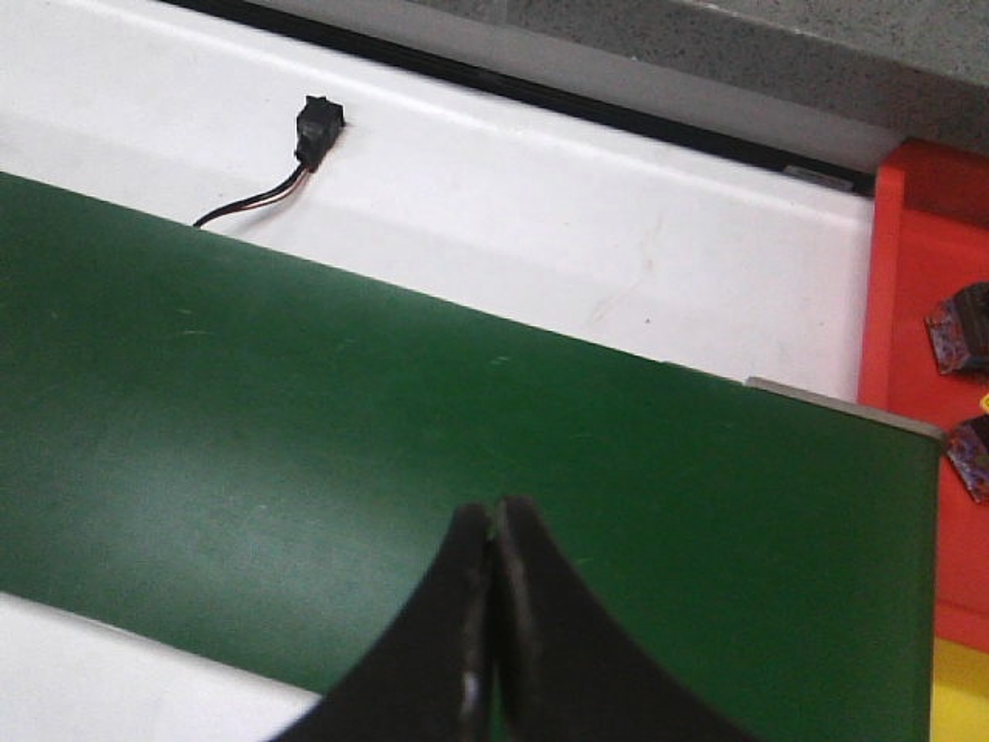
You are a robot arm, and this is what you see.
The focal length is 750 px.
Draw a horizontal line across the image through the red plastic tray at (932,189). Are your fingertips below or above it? below
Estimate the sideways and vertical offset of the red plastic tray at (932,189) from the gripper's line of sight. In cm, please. right: 23.1 centimeters, up: 1.2 centimeters
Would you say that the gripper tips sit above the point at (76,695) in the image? yes
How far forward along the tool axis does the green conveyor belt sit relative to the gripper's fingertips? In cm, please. 15.1 centimeters
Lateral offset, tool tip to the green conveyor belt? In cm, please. left: 9.0 centimeters
